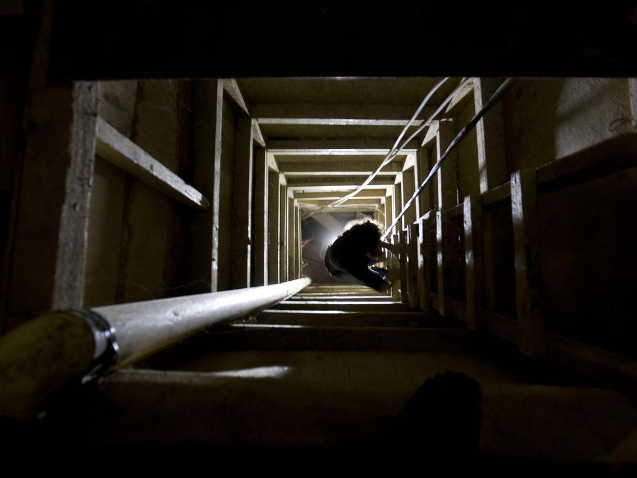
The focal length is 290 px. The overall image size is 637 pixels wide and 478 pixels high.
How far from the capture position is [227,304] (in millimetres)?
2025

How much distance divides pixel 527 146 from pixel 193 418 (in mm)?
3141

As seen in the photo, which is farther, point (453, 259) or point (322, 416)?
point (453, 259)

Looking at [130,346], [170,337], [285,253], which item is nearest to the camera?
[130,346]

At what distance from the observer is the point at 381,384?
125cm

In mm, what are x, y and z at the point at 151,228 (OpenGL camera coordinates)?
(-1291, 79, -2213)

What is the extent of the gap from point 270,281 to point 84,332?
15.5ft

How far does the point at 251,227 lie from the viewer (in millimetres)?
4480

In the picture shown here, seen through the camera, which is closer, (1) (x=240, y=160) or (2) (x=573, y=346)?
(2) (x=573, y=346)

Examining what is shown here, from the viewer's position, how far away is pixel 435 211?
2.82m

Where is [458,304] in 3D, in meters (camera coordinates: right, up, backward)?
(1.18, -0.55, -2.43)

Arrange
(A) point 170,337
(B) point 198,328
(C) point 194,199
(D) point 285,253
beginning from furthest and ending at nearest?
(D) point 285,253
(C) point 194,199
(B) point 198,328
(A) point 170,337

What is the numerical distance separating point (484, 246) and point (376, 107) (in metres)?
2.86

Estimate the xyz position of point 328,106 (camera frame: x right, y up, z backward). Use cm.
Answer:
(15, 196, -424)

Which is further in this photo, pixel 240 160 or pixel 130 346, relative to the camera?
pixel 240 160

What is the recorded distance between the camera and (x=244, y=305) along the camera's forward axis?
2.34 m

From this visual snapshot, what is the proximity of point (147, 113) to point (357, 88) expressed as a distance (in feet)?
8.98

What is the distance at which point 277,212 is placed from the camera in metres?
5.99

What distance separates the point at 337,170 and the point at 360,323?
4129 mm

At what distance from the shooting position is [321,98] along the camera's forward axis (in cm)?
412

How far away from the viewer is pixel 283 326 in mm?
2314

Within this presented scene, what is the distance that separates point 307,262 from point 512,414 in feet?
41.3

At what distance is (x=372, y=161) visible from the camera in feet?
20.1
